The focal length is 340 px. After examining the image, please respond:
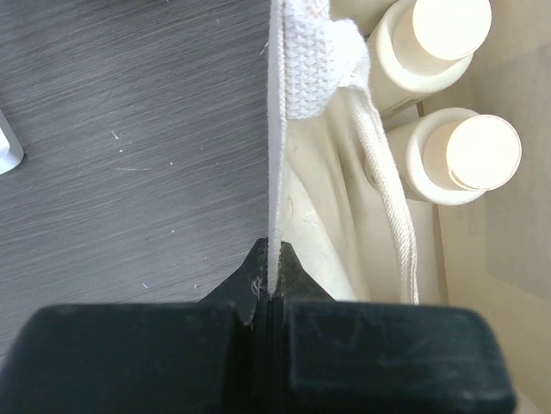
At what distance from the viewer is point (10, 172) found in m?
0.363

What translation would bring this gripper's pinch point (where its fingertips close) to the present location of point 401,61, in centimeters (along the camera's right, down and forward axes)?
(8.7, -11.5, 7.5)

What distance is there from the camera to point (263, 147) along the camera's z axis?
0.358 meters

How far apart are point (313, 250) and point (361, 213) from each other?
18.8 cm

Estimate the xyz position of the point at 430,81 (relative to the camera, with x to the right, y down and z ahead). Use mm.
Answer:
(106, -87, 229)

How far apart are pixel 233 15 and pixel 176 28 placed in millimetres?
62

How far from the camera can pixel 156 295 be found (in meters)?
0.374

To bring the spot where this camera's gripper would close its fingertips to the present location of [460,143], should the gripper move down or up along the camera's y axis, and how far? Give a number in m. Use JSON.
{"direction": "up", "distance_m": 0.056}

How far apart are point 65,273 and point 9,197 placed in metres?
0.102

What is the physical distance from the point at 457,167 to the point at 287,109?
15.6 centimetres

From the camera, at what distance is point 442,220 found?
35.2 cm

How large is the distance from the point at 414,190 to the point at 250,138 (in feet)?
0.590

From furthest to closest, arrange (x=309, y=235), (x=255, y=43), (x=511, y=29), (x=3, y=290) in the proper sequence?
1. (x=3, y=290)
2. (x=255, y=43)
3. (x=511, y=29)
4. (x=309, y=235)

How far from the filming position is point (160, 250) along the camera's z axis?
0.369 m

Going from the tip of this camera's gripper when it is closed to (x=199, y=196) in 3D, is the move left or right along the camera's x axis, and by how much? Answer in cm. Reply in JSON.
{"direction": "left", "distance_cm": 8.0}

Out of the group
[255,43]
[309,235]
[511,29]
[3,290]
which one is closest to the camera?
[309,235]

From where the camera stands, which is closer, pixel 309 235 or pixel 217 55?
pixel 309 235

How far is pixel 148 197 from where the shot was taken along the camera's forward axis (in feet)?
1.194

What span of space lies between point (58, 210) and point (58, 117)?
0.326 feet

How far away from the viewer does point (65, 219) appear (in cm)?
36.7

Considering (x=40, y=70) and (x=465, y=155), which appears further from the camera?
(x=40, y=70)

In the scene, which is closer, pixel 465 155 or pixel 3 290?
pixel 465 155

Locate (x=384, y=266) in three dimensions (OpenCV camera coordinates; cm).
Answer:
(11.7, 6.3, 36.3)

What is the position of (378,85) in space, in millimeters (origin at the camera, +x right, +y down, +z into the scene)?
(79, -94, 257)

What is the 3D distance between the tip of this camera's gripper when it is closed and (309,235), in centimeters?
4.6

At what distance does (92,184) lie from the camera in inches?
14.31

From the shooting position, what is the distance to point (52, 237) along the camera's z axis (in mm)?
369
